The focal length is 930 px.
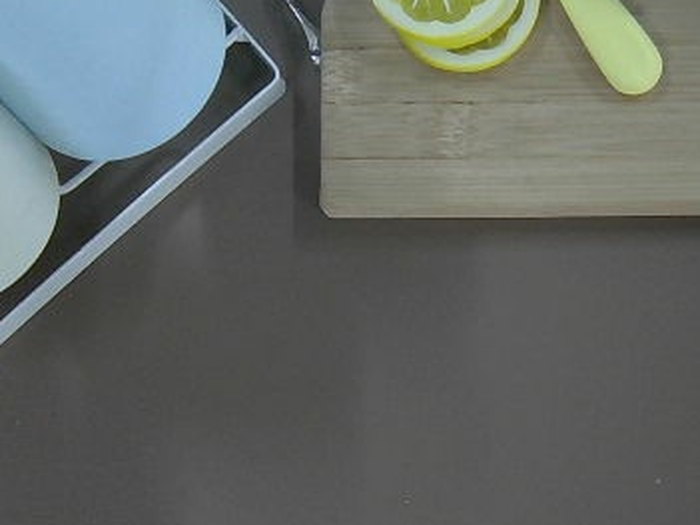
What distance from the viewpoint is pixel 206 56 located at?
302mm

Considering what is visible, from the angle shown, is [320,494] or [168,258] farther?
[168,258]

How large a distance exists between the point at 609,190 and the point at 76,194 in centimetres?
21.5

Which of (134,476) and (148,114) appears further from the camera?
(134,476)

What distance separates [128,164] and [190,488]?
5.28 inches

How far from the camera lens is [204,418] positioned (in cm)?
37.5

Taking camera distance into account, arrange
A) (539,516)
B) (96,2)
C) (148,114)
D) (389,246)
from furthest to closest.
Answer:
1. (389,246)
2. (539,516)
3. (148,114)
4. (96,2)

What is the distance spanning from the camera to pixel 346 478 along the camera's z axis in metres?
0.364

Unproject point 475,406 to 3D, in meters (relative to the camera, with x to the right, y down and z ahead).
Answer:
(0.050, 0.057, 0.363)

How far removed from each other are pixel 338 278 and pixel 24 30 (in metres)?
0.158

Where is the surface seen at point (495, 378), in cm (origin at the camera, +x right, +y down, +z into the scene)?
(5.8, 4.6, 36.4)

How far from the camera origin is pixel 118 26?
0.891 feet

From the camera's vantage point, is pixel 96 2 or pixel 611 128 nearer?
pixel 96 2

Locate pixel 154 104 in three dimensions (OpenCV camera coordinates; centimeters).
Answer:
(-5.9, -4.7, 29.5)

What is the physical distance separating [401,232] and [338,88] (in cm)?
6.2

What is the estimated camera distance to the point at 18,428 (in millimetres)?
384

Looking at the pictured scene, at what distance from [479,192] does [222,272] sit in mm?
109

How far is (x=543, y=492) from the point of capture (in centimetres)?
35.4

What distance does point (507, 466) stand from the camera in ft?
1.172

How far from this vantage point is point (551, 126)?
14.43 inches

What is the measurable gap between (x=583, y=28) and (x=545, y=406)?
5.81 inches

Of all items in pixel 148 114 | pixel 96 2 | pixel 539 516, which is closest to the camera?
pixel 96 2

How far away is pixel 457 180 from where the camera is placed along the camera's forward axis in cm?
36.8
